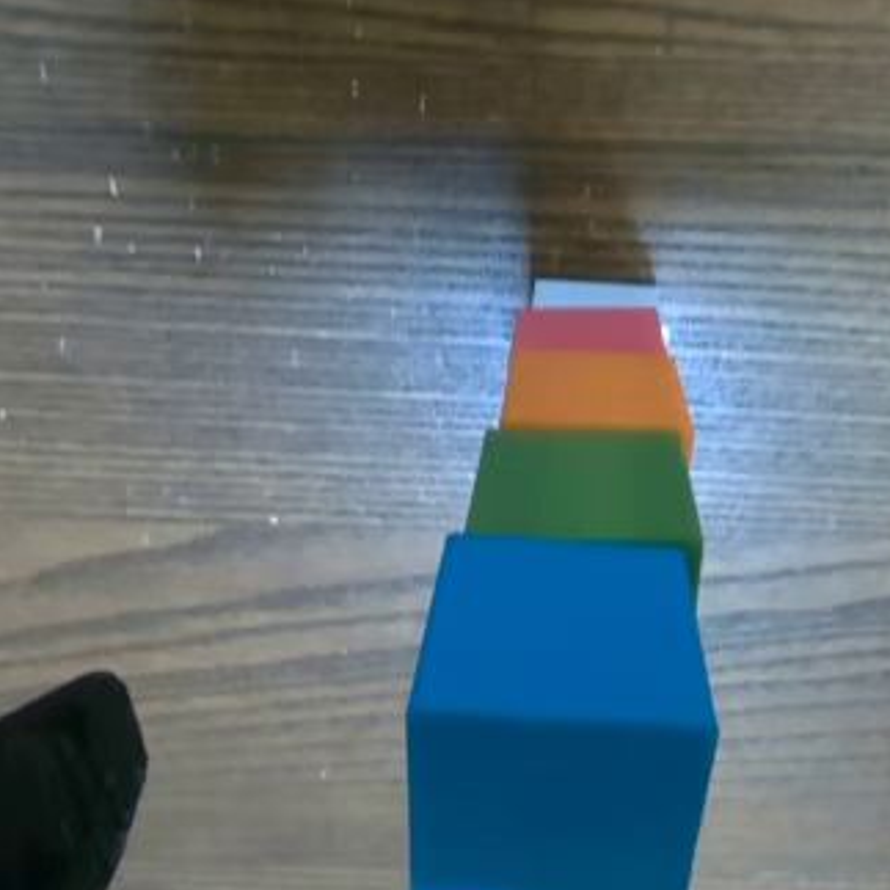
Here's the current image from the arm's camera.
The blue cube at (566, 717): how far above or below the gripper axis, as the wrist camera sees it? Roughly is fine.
up: 1 cm
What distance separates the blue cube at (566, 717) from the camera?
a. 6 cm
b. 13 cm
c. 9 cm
c.
